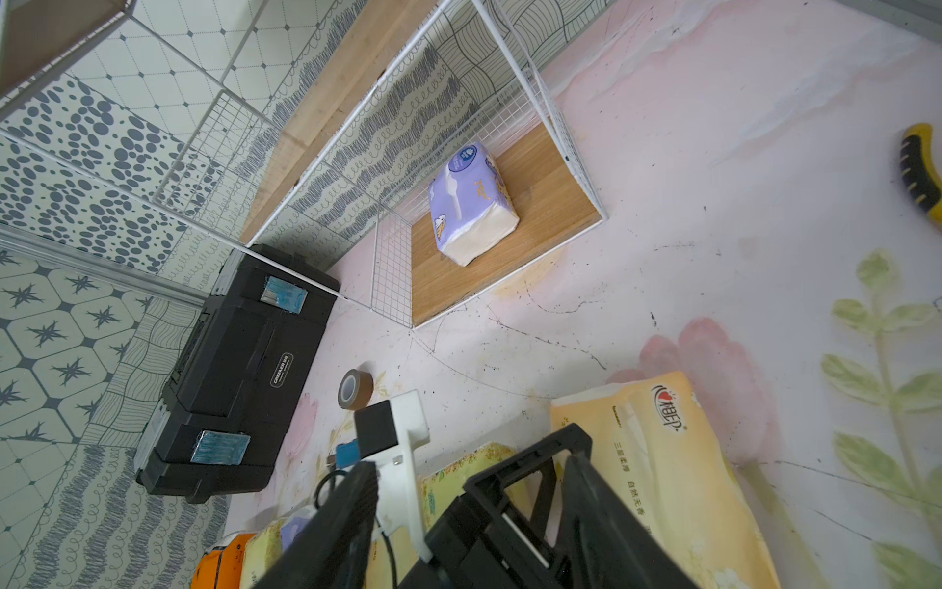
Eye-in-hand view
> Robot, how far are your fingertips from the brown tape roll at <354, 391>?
44.3 cm
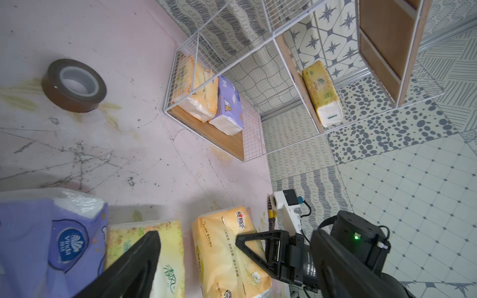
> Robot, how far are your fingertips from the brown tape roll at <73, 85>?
26.7 cm
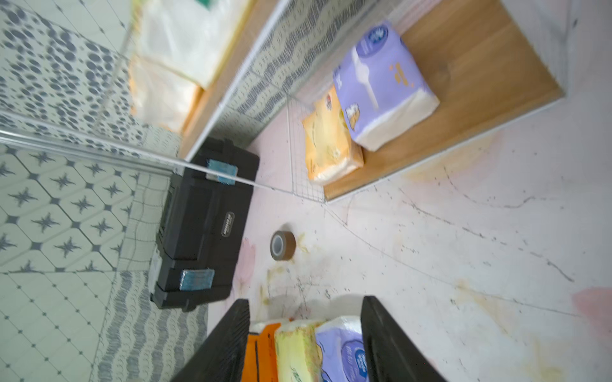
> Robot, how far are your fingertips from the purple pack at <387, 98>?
23.9 cm
